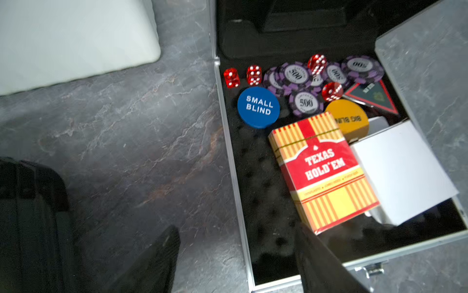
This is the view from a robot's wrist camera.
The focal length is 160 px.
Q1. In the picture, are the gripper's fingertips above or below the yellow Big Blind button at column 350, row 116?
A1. below

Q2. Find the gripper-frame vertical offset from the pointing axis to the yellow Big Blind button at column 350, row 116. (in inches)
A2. up 1 inch

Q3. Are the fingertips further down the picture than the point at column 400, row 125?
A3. yes

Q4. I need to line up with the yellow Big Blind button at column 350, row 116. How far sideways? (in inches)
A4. right 5 inches

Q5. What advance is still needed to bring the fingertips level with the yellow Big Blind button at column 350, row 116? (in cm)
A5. 12 centimeters

